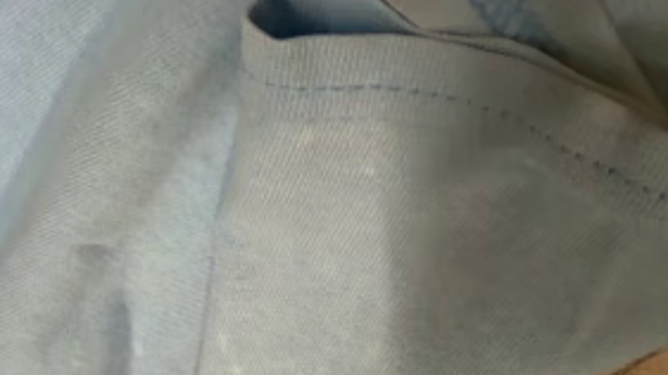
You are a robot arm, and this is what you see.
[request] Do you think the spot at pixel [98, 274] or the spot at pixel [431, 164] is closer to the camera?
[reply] Closer: the spot at pixel [431, 164]
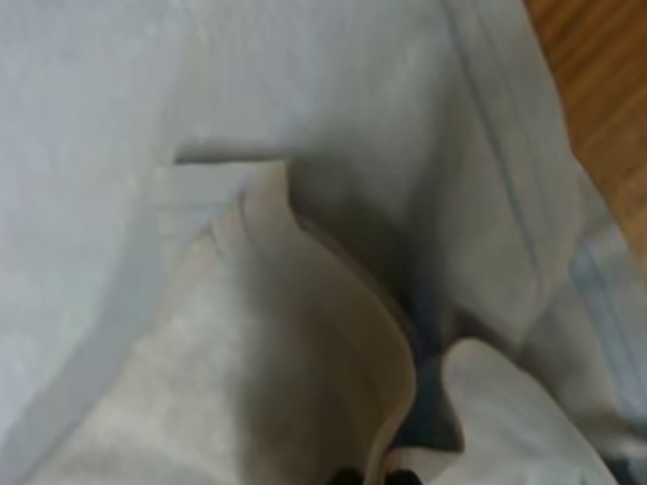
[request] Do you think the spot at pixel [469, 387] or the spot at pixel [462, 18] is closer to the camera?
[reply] Closer: the spot at pixel [462, 18]
